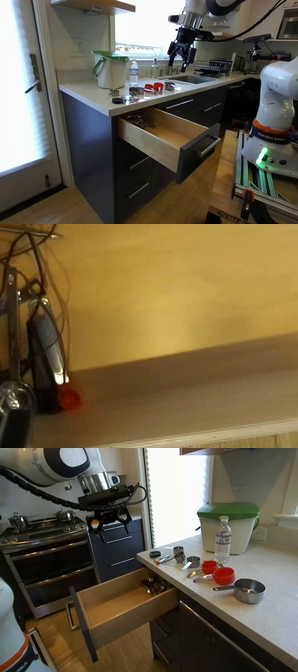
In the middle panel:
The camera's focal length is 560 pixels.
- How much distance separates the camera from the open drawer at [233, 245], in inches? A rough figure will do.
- 19 inches
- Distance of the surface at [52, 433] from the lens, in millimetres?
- 510 millimetres
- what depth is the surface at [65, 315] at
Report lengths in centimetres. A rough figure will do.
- 52 centimetres
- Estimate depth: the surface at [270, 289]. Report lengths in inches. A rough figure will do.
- 19 inches
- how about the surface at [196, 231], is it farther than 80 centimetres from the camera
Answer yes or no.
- no
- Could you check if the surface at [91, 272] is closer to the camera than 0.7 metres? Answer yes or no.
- yes
